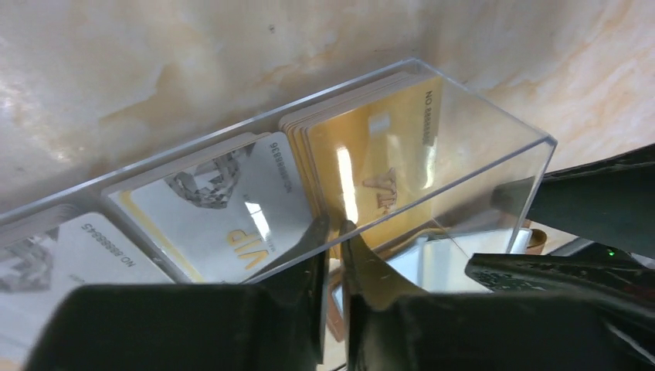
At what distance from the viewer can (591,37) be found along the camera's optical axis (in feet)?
0.549

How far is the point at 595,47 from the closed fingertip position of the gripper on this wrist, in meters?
0.167

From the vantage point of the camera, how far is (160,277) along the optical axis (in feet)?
0.434

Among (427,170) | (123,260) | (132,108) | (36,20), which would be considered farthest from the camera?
(427,170)

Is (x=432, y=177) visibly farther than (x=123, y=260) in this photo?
Yes

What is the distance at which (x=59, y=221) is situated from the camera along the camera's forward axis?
0.104 meters

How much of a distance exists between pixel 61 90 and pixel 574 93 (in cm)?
24.0

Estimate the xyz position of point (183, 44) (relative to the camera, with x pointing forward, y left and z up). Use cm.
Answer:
(9.5, 4.3, 4.0)

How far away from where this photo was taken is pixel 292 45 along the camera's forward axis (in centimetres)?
10.8

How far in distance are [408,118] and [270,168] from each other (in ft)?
0.198

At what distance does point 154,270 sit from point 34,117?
0.065 metres

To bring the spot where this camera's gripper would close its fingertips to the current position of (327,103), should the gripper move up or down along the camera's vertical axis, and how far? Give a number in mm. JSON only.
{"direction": "up", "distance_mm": 50}

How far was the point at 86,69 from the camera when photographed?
0.293ft

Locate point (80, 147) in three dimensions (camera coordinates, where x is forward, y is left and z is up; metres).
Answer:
(0.101, 0.077, 0.012)

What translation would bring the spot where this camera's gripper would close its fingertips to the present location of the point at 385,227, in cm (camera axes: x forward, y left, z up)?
(4.1, -3.0, -0.5)

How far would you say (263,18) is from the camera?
99 mm

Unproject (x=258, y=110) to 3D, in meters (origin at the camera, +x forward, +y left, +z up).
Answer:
(0.118, 0.026, 0.027)

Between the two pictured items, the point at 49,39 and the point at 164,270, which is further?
the point at 164,270

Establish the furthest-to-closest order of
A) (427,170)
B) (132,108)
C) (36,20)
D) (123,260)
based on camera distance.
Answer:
(427,170)
(123,260)
(132,108)
(36,20)

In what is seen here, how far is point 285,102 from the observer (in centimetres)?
12.0

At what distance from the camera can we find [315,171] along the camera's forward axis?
13.3 centimetres

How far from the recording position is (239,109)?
0.115 metres

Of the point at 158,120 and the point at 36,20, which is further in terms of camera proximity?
the point at 158,120

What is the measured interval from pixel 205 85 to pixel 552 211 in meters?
0.141

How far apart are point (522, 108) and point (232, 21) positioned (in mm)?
158

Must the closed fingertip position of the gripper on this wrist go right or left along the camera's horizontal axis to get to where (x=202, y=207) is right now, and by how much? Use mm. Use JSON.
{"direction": "left", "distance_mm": 48}
